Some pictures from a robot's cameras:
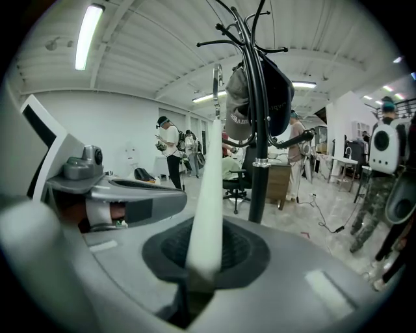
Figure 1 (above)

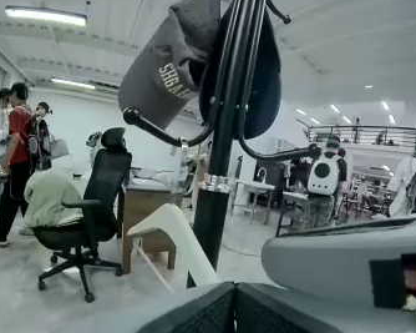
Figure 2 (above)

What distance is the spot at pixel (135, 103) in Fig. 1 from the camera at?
The photo places the spot at pixel (135, 103) in Fig. 1 at a depth of 7.4 ft.

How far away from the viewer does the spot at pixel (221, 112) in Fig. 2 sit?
The spot at pixel (221, 112) in Fig. 2 is at a depth of 0.9 ft.

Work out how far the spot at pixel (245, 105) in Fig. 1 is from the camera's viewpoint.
From where the picture was taken, the spot at pixel (245, 105) in Fig. 1 is about 0.9 ft away.

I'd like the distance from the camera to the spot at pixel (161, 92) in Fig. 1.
The distance between the lens and the spot at pixel (161, 92) in Fig. 1 is 8.0 ft.

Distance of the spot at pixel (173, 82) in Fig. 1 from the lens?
The spot at pixel (173, 82) in Fig. 1 lies at roughly 7.1 ft from the camera.

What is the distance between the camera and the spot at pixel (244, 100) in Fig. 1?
The spot at pixel (244, 100) in Fig. 1 has a depth from the camera of 0.9 ft.

